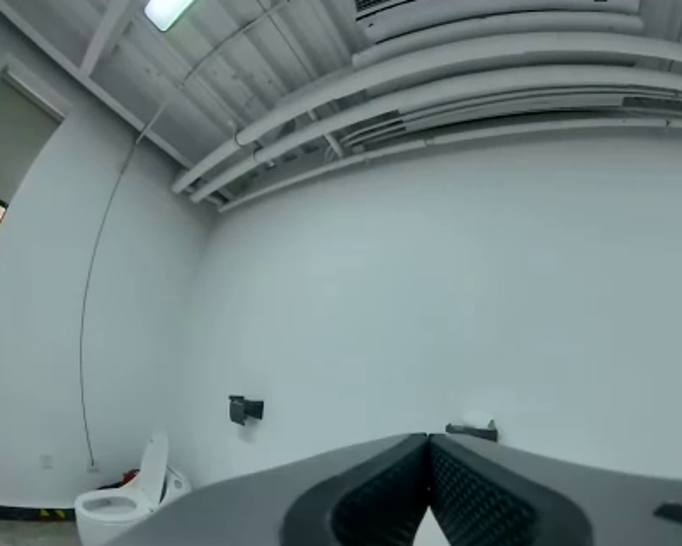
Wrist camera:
[request] How much deeper does the spot at (339, 320) sit in the image than the spot at (441, 335)?
[reply] 0.31 metres
[request] the depth at the spot at (196, 237)?
[reply] 2.37 metres
[request] How far off is the spot at (441, 335) from the spot at (507, 94)?
[reply] 1.24 metres
[request] Camera-to-spot at (410, 390) range?
[reply] 0.87 metres
[request] What's the spatial distance between the spot at (196, 237) and the spot at (339, 320)?
[reply] 1.85 metres
